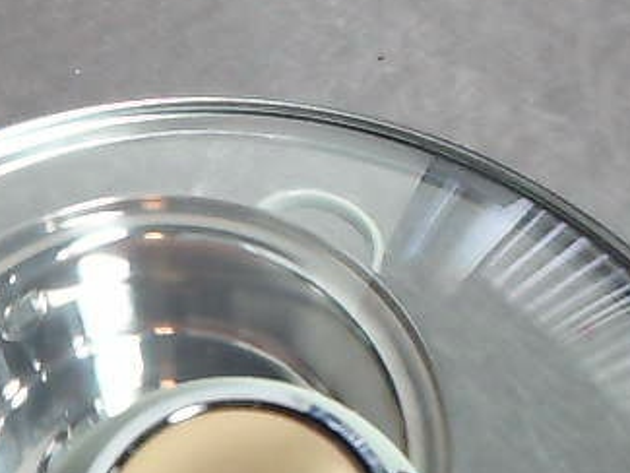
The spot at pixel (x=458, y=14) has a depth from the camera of 74.9 cm.
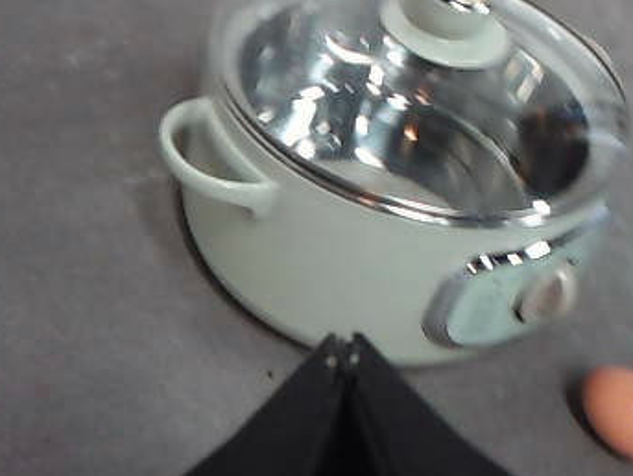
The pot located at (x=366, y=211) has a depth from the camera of 37.9 cm.
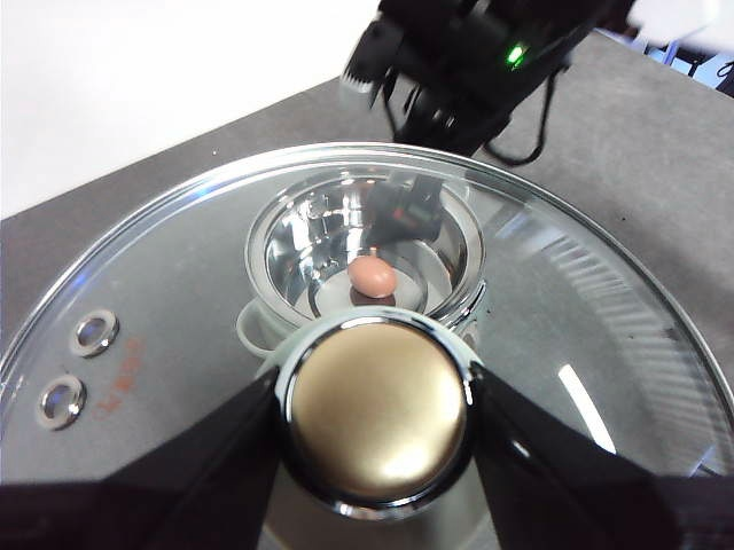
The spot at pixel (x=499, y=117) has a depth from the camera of 33.0 cm.
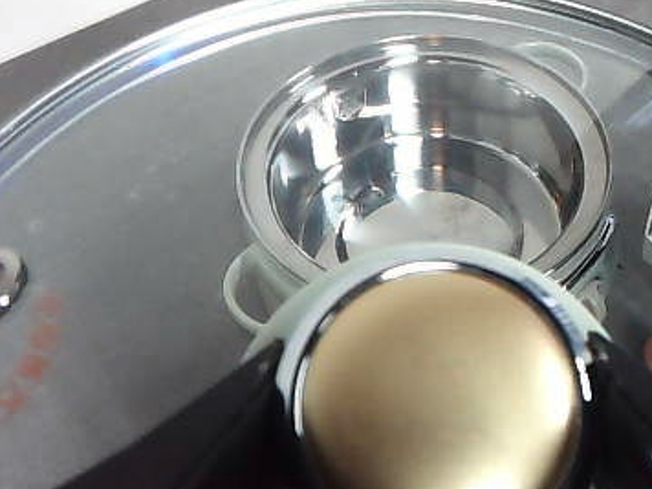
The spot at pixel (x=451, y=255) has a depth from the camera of 11.7 cm.
